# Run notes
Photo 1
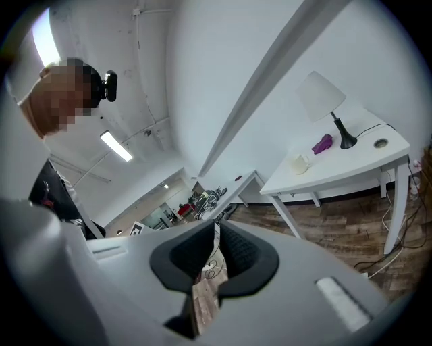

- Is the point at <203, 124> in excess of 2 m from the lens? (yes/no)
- No.
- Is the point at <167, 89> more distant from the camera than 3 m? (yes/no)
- No.
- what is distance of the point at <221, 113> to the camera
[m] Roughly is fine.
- The camera is separated from the point at <221, 113> by 1.1 m.
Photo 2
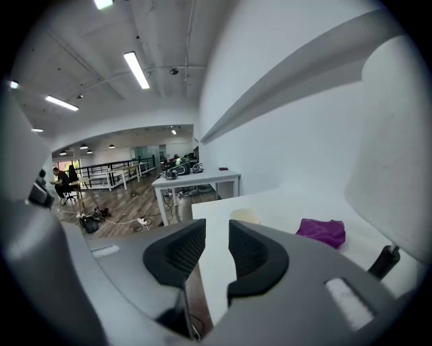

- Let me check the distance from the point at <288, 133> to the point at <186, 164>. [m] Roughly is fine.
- The Euclidean distance from the point at <288, 133> to the point at <186, 164> measures 1.2 m.
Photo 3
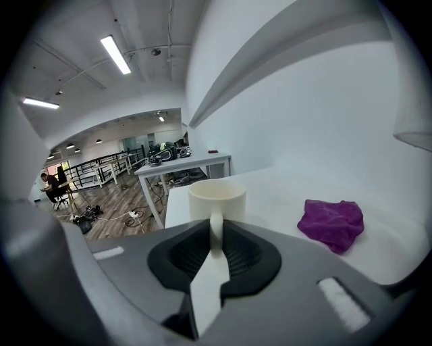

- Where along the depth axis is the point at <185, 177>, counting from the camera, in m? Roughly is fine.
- The range from the camera to the point at <185, 177> is 2.3 m.
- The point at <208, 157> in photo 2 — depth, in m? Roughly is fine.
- The point at <208, 157> in photo 2 lies at roughly 2.8 m from the camera.
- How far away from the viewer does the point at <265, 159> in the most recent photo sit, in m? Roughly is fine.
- The camera sees the point at <265, 159> in the most recent photo at a depth of 0.6 m.
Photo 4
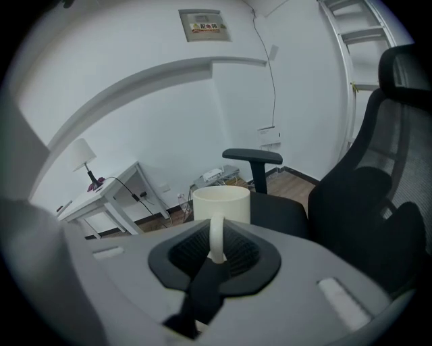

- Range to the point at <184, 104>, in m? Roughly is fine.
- Measured from the camera, the point at <184, 104> is 0.8 m away.
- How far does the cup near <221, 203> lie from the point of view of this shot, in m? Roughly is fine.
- The depth of the cup near <221, 203> is 0.1 m.
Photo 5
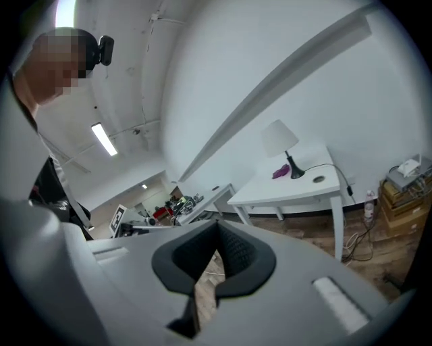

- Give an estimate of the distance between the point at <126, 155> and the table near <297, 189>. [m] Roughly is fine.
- In the real scene, the point at <126, 155> and the table near <297, 189> are separated by 4.5 m, point to point.
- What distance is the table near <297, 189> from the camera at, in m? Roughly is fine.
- By my estimate, the table near <297, 189> is 0.4 m from the camera.
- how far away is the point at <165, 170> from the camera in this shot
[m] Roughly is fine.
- By my estimate, the point at <165, 170> is 3.5 m from the camera.
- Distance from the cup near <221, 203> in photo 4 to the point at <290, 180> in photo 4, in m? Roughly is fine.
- The distance from the point at <290, 180> in photo 4 to the cup near <221, 203> in photo 4 is 1.3 m.
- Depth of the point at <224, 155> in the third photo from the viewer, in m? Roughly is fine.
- Along the camera's viewing axis, the point at <224, 155> in the third photo is 1.1 m out.
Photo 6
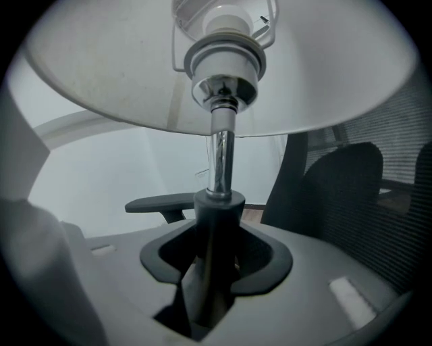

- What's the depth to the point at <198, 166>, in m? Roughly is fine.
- Looking through the camera, the point at <198, 166> is about 1.1 m away.
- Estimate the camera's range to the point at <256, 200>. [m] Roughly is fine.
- By my estimate, the point at <256, 200> is 1.1 m from the camera.
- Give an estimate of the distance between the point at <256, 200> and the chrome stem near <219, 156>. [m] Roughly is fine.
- In the real scene, the point at <256, 200> and the chrome stem near <219, 156> are separated by 1.2 m, point to point.
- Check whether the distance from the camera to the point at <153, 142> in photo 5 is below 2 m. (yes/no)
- No.
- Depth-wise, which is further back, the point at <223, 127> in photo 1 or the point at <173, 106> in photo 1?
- Checking the point at <223, 127> in photo 1 against the point at <173, 106> in photo 1, the farther from the camera turns out to be the point at <173, 106> in photo 1.
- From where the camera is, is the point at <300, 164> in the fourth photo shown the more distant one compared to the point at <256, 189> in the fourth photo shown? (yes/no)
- Yes.
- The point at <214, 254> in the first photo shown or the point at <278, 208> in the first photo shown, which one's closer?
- Between the point at <278, 208> in the first photo shown and the point at <214, 254> in the first photo shown, the lens is nearest to the point at <278, 208> in the first photo shown.
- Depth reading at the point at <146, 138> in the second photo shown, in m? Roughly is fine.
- The camera is separated from the point at <146, 138> in the second photo shown by 4.2 m.
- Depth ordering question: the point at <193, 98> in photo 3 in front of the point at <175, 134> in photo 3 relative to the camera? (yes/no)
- Yes.
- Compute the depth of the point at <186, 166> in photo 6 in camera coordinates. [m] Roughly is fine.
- Along the camera's viewing axis, the point at <186, 166> in photo 6 is 1.0 m out.
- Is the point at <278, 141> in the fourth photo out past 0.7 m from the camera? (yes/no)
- Yes.
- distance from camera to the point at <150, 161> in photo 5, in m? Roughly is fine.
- By my estimate, the point at <150, 161> in photo 5 is 3.3 m from the camera.
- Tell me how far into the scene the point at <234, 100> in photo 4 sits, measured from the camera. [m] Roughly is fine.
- From where the picture was taken, the point at <234, 100> in photo 4 is about 0.9 m away.
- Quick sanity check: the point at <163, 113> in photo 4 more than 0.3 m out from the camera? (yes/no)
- Yes.
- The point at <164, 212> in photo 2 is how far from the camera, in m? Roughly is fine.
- The range from the camera to the point at <164, 212> in photo 2 is 1.0 m.
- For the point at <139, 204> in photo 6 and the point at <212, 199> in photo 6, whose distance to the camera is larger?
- For the point at <139, 204> in photo 6 versus the point at <212, 199> in photo 6, the deeper object is the point at <139, 204> in photo 6.
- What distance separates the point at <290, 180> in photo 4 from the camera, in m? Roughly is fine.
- The point at <290, 180> in photo 4 is at a depth of 1.1 m.
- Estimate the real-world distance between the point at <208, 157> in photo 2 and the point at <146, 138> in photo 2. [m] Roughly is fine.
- The direct distance between the point at <208, 157> in photo 2 and the point at <146, 138> in photo 2 works out to 3.7 m.
